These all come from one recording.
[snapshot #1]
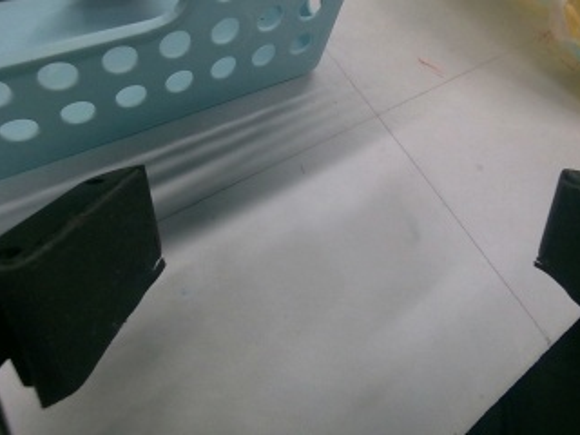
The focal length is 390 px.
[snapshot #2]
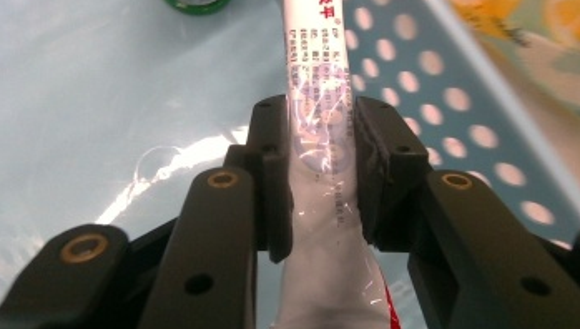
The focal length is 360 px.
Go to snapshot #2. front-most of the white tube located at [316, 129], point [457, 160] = the white tube located at [316, 129]
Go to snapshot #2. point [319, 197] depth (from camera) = 9 cm
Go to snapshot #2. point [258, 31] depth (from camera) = 19 cm
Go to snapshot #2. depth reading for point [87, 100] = 17 cm
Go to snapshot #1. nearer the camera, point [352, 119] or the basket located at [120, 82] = the basket located at [120, 82]
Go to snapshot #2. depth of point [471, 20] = 16 cm
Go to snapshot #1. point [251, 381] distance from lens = 11 cm
